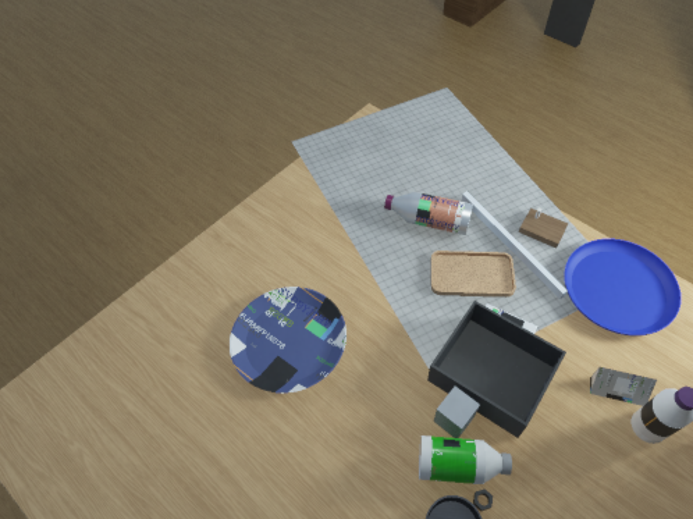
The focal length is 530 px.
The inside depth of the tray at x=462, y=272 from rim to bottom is 0.9cm.
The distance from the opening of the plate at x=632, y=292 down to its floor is 1.8cm.
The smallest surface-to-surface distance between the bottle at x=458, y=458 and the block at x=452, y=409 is 0.7cm.
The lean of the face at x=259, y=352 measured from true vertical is 90 degrees.
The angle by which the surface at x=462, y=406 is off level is 0 degrees.
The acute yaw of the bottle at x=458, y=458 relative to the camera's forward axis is 79 degrees.
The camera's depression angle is 56 degrees.
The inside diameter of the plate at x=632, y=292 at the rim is 20.2cm.
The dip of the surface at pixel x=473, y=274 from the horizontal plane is 0 degrees.
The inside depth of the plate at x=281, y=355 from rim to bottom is 1.4cm.
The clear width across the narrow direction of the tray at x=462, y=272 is 8.5cm.
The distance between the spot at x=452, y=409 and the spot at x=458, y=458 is 7.1cm.
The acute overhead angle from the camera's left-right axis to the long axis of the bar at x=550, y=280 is 58 degrees.
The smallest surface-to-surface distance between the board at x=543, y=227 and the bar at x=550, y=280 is 3.1cm.
